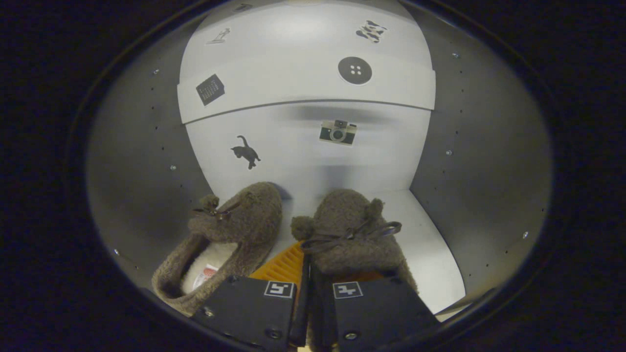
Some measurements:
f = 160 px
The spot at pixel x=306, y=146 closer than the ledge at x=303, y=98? no
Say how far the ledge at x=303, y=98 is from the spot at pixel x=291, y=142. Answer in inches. Estimated: 2.6 inches.
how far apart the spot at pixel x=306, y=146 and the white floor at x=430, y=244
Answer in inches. Looks like 8.6 inches.
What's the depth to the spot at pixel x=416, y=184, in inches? Its depth is about 8.9 inches.
